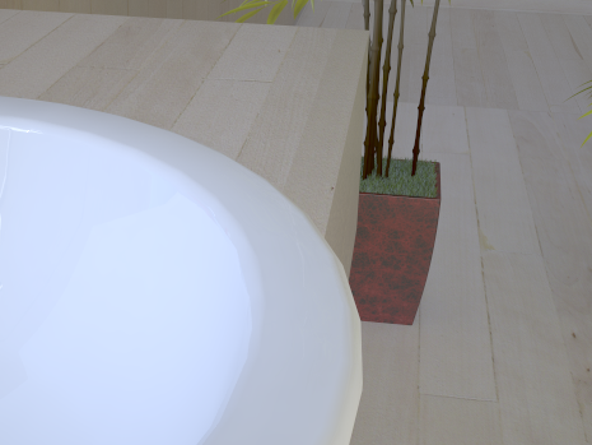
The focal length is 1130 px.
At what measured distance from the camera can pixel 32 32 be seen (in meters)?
0.87

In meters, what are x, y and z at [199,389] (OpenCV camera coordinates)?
(-0.04, 0.07, 0.47)

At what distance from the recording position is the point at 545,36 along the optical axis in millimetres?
5575

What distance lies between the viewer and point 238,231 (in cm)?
50

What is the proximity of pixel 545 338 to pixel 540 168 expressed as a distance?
0.95 m

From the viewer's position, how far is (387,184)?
2049 mm

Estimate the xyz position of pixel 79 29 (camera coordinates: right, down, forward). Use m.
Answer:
(-0.17, -0.15, 0.89)

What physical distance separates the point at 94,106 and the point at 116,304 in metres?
0.17

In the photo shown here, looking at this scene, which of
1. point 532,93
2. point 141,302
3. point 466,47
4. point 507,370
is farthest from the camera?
point 466,47

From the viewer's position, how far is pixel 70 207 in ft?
2.02

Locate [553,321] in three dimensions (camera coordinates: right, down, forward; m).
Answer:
(0.48, 0.19, 2.16)

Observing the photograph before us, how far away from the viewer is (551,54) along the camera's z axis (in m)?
5.24

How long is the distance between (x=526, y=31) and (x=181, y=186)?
533 cm

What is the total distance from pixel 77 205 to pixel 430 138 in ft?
8.55

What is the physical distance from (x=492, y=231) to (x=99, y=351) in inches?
81.2

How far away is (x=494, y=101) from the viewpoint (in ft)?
14.7

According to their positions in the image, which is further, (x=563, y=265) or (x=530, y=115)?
(x=530, y=115)

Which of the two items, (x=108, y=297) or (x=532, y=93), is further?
(x=532, y=93)

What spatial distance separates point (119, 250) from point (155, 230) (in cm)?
3

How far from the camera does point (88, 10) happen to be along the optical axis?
1976mm

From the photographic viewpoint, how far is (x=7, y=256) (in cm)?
63

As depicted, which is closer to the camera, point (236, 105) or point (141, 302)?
point (141, 302)

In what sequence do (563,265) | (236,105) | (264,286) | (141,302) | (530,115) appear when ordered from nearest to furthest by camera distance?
(264,286) < (141,302) < (236,105) < (563,265) < (530,115)
